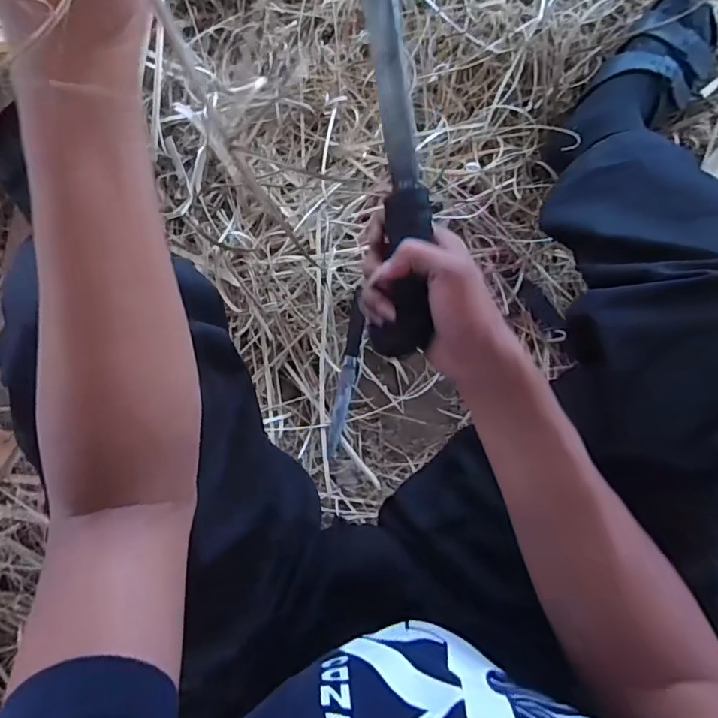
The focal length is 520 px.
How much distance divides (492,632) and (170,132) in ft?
2.248

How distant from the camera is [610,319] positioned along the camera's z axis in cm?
41.5

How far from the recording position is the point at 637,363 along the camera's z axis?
0.405 meters

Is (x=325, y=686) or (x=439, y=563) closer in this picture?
(x=325, y=686)

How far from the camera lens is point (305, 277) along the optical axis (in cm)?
70.0

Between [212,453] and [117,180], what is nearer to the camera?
[117,180]

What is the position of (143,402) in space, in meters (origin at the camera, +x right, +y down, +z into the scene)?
(-0.103, 0.020, 0.236)

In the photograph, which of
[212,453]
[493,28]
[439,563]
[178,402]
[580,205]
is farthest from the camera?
[493,28]

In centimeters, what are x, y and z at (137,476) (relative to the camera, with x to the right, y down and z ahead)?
(-11.1, 5.6, 25.1)

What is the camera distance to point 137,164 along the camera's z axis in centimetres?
18.2

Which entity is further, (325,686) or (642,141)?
(642,141)

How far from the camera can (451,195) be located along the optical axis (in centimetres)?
71.2

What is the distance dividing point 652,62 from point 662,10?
0.066 meters

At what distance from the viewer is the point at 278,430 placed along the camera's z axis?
713mm

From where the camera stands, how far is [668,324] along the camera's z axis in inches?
15.28

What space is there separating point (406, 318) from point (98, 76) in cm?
26.9

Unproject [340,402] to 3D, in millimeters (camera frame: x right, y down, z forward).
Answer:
(-33, 50, 708)

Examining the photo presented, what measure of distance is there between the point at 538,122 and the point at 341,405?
1.543ft

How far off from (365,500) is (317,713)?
423 millimetres

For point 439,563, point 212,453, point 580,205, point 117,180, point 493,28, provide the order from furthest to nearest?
1. point 493,28
2. point 580,205
3. point 439,563
4. point 212,453
5. point 117,180

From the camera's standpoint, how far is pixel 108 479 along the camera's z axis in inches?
9.64

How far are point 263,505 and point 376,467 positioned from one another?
35.0 centimetres

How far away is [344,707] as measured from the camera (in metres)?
0.304
